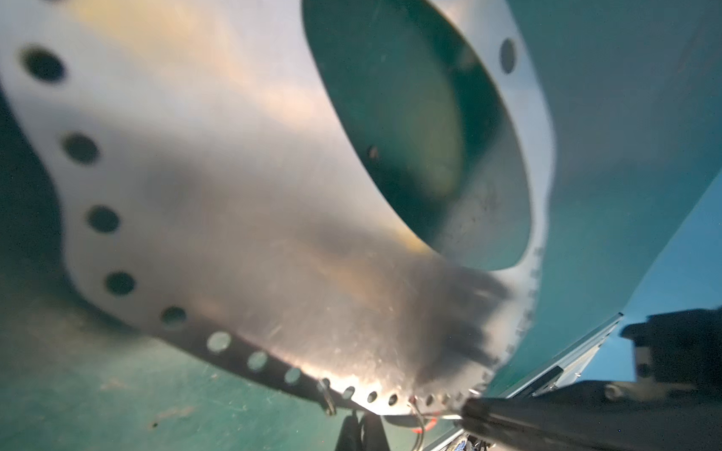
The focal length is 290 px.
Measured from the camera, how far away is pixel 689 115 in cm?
22.5

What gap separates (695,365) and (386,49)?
0.143 meters

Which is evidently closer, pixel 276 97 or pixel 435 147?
pixel 276 97

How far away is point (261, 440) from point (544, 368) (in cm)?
41.0

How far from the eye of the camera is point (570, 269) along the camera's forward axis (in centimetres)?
24.5

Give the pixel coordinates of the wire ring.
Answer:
(419, 441)

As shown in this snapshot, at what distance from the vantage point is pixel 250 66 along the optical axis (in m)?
0.068

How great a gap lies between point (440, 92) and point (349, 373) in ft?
0.357

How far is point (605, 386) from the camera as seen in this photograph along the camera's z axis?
0.129 meters

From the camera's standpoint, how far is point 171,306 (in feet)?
0.255

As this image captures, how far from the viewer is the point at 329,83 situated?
0.258 feet

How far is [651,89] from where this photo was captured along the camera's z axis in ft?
0.569

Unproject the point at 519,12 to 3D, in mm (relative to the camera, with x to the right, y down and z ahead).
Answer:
(51, -63, 101)

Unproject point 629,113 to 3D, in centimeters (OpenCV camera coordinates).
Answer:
(15.2, -5.8, 17.2)

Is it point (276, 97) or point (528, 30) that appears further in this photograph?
point (528, 30)

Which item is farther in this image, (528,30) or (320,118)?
(528,30)

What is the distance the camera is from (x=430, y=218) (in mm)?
120

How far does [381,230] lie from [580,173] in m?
0.143
